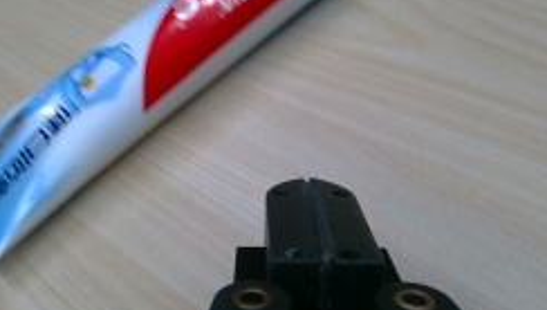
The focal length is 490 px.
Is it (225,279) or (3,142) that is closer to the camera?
(225,279)

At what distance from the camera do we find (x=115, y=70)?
0.169 metres

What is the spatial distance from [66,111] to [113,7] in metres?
0.089

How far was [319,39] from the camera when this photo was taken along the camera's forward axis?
20.5cm

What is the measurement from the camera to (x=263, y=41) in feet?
0.683

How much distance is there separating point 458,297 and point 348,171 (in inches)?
2.06

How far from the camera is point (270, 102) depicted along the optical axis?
0.188 meters

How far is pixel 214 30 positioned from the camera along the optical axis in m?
0.180

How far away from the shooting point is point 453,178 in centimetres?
15.9

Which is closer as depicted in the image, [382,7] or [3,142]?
[3,142]

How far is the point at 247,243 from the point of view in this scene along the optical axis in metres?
0.154

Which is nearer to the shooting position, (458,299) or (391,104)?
(458,299)

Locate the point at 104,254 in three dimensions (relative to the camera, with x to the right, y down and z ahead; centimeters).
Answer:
(-5.6, 3.3, 15.7)

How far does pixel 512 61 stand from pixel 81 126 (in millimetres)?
157

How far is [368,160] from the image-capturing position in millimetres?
167

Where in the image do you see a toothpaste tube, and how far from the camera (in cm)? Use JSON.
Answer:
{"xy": [153, 59], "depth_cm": 17.2}

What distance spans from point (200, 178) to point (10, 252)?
7.0cm

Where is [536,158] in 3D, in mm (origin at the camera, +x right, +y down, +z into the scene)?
(85, 1, 160)
